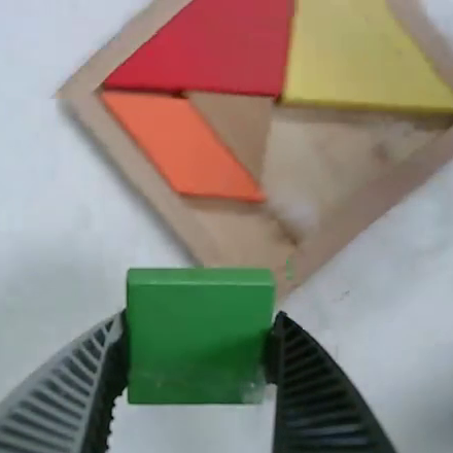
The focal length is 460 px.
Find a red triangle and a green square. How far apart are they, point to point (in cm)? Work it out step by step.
Red triangle: at (222, 45), depth ≈ 17.2 cm
Green square: at (199, 323), depth ≈ 11.5 cm
Offset across the image ≈ 9.4 cm
Depth offset = 17.2 - 11.5 = 5.7 cm
Distance = sqrt(offset across the image^2 + depth offset^2) = sqrt(9.4^2 + 5.7^2) = 11.0 cm
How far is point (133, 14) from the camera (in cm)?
17.9
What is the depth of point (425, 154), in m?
0.176
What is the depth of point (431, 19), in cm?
16.8
